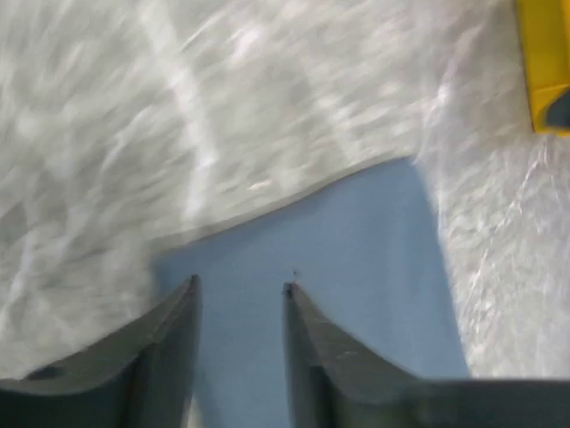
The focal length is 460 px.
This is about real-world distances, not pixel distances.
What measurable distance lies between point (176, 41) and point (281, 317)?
0.194 m

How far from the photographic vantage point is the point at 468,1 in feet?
1.565

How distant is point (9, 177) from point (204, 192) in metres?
0.109

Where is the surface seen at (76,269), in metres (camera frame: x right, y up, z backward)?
(-0.113, -0.030, -0.240)

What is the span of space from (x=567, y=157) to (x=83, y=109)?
0.599 m

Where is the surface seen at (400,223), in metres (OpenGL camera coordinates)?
(0.100, -0.009, -0.405)

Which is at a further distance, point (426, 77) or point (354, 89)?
point (426, 77)

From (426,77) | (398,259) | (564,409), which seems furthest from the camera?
(426,77)

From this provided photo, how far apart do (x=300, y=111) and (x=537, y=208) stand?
0.370 meters

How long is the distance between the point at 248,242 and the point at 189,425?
122 mm

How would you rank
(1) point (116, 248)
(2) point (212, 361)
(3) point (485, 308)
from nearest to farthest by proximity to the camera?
(1) point (116, 248), (2) point (212, 361), (3) point (485, 308)

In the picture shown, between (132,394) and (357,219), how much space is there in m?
0.311

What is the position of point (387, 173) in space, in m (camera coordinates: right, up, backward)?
(0.087, 0.034, -0.396)

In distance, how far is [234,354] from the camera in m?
0.298

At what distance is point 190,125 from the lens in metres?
0.284

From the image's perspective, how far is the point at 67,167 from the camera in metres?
0.239

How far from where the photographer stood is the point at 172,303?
0.390ft

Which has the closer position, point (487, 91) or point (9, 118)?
point (9, 118)

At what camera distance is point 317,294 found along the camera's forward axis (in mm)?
344

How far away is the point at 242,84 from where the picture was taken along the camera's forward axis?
0.309 m

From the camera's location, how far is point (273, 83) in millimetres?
325

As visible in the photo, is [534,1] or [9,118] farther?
[534,1]

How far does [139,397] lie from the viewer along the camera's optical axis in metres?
0.078
